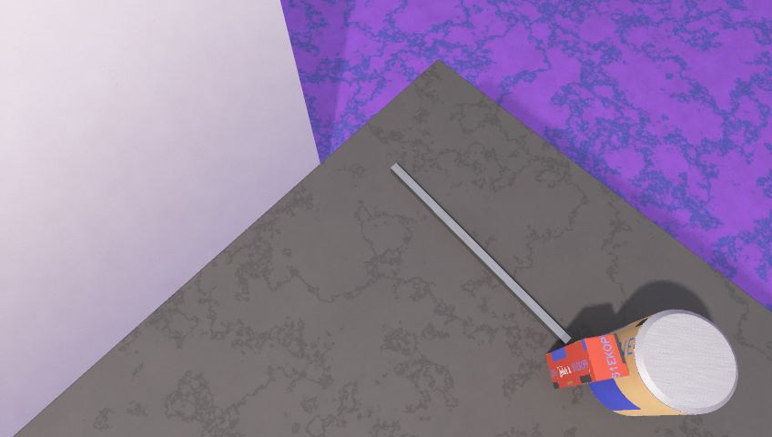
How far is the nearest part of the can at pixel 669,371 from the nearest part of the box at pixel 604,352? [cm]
0.5 cm
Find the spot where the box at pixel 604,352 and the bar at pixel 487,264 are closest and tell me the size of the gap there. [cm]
0.6 cm
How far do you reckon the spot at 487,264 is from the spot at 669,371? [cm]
18.0 cm
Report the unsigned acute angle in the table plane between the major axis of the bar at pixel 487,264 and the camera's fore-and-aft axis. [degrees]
42 degrees
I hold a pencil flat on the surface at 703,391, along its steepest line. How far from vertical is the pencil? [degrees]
90 degrees
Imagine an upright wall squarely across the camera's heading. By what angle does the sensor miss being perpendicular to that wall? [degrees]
21 degrees
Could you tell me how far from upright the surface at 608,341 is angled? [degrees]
90 degrees
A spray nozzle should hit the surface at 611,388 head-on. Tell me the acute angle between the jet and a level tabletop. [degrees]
0 degrees
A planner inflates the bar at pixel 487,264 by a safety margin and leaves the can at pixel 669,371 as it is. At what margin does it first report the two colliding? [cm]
1.9 cm
